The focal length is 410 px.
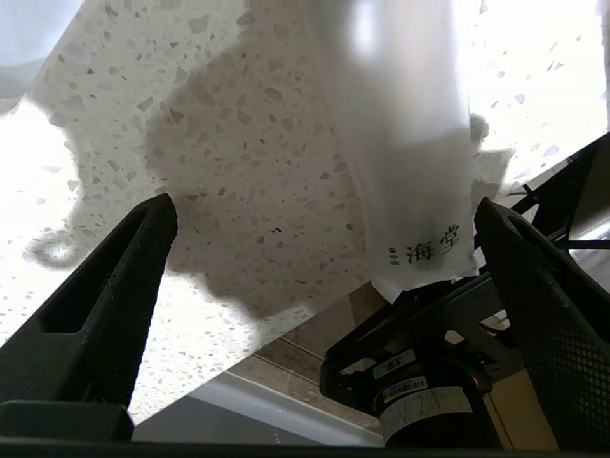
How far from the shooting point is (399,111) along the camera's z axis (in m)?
0.11

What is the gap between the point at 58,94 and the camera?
104 millimetres

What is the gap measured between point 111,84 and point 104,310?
0.06 m

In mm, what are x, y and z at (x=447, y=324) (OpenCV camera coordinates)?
(109, 72, 318)

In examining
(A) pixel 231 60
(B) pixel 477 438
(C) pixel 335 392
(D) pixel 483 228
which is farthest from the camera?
(C) pixel 335 392

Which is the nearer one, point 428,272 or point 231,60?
point 231,60

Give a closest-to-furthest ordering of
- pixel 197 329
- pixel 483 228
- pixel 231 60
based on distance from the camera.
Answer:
pixel 231 60
pixel 483 228
pixel 197 329

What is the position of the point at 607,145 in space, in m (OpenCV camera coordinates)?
(0.195, -0.054, 0.270)

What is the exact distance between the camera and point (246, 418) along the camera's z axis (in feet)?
2.50

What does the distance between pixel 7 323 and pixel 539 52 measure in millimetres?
207

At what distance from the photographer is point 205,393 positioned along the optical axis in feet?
2.23

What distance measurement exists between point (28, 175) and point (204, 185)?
5.1 cm

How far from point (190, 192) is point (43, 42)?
0.174ft

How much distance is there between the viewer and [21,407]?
6.2cm

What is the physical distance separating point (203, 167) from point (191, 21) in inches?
1.60

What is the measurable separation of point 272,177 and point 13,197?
8.0cm

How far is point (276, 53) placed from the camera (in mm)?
103

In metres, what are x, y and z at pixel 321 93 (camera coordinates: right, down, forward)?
(0.004, -0.036, 0.111)

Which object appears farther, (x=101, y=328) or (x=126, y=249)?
(x=126, y=249)

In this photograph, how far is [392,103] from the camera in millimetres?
105

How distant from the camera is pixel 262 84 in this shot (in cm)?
10.8

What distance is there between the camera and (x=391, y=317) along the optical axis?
322 millimetres

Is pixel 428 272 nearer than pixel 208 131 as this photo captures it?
No
